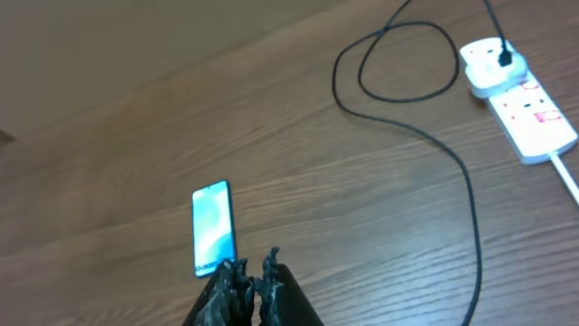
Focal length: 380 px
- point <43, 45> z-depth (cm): 79.5
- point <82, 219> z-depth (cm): 76.8
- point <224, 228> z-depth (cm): 62.2
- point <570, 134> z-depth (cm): 48.2
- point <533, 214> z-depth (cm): 47.7
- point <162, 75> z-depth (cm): 90.5
